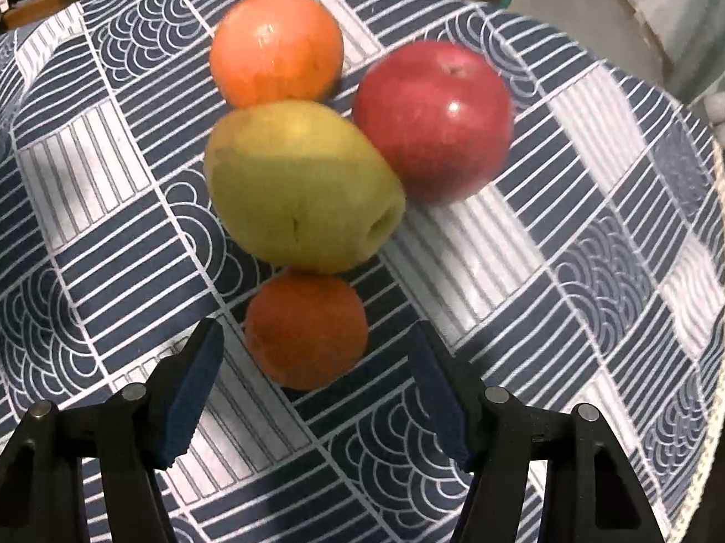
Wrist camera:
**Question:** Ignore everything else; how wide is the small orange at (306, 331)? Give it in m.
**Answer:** 0.044 m

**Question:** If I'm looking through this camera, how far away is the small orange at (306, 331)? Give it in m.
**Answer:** 0.110 m

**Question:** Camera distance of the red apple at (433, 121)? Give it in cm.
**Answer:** 10.8 cm

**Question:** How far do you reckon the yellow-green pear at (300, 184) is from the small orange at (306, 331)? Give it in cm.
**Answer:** 4.8 cm

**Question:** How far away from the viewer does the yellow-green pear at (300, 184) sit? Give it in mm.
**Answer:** 99 mm

